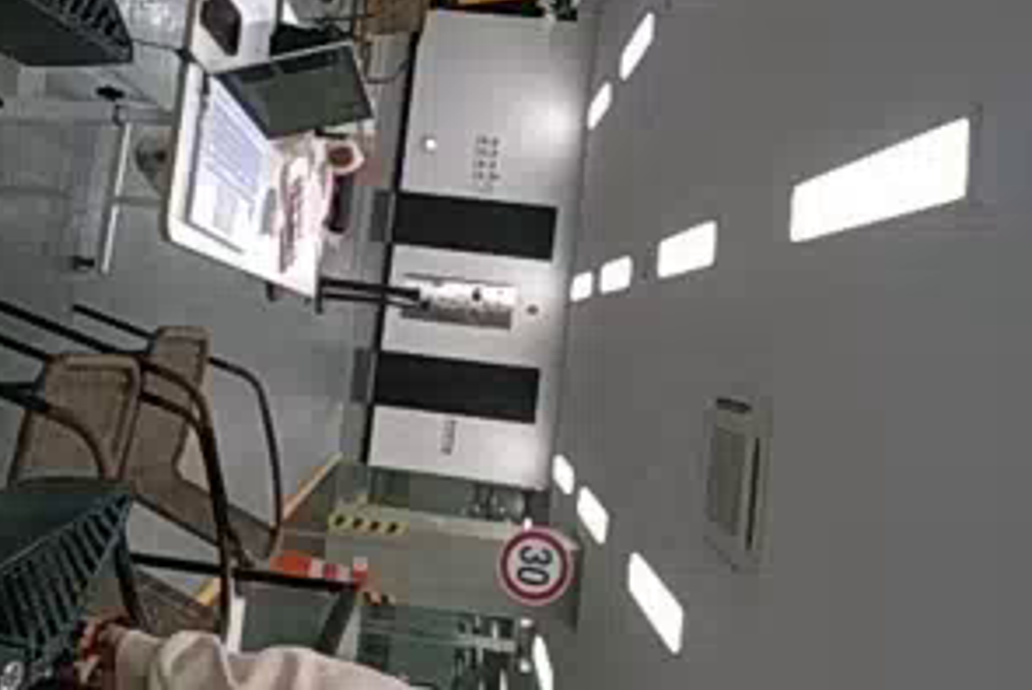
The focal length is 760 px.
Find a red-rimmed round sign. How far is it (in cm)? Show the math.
Position in the image: (536, 572)
Edges: (535, 530), (535, 604)
Size in pixels = 604 - 530 = 74 px
Real size ≈ 44.9 cm
Depth = focal length * real size / size in pixels = 760 * 44.9 / 74 = 461.1 cm
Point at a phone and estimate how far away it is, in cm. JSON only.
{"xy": [218, 12], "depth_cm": 120.8}
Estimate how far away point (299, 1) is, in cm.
442.3
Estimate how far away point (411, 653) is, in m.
9.49
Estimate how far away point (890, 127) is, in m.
2.99
